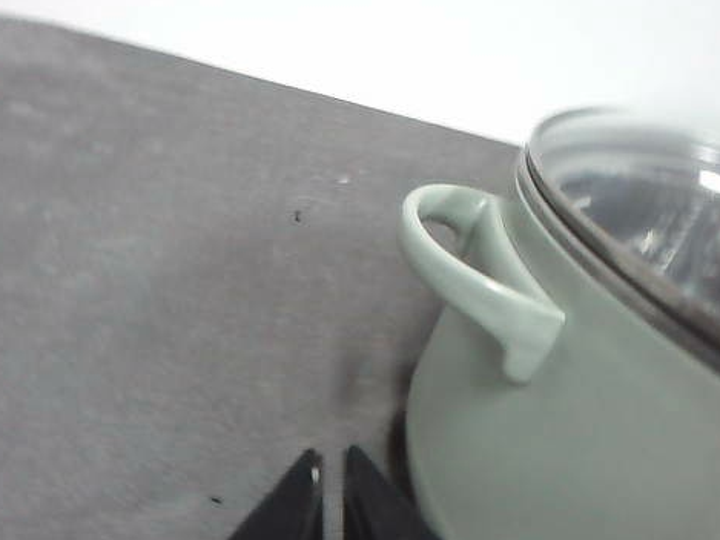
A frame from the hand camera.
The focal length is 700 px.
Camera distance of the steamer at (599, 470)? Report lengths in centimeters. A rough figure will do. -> 18 centimeters.
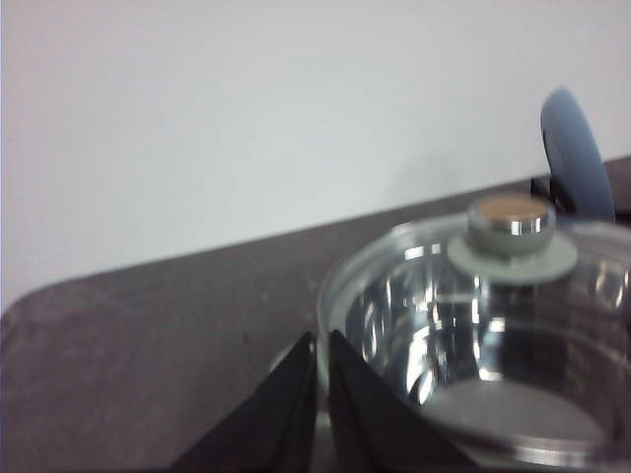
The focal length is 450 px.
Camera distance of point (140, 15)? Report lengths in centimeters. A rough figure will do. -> 62 centimeters.
